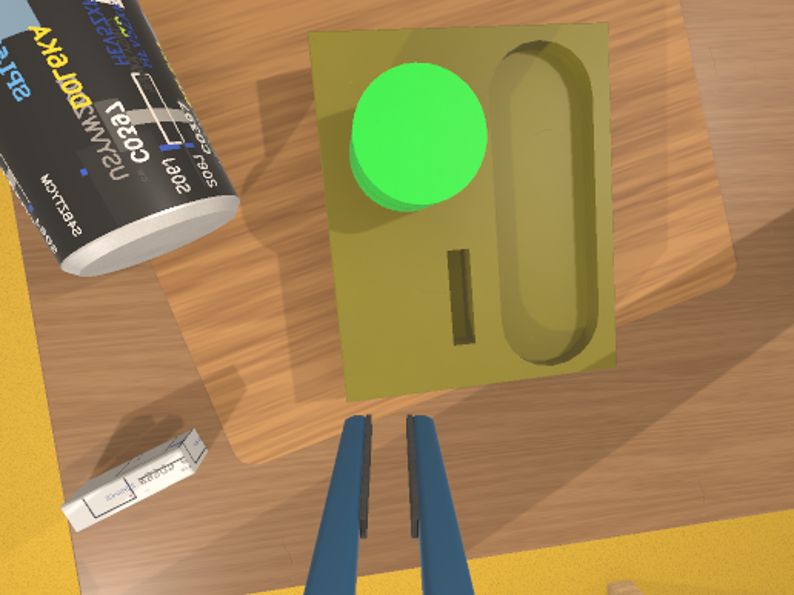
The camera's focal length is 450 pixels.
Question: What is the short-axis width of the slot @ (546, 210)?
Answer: ~50 mm

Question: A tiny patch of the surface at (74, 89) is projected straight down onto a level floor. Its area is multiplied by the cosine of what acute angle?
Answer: ~15°

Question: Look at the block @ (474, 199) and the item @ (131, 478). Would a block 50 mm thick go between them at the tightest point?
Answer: yes

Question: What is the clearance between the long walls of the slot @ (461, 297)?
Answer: ~11 mm

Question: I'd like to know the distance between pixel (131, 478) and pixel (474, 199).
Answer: ~210 mm

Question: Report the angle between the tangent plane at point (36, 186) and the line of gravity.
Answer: ~60°

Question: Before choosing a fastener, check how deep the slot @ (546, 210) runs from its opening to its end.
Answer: ~10 mm

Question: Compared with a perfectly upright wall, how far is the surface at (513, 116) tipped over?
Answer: ~90°

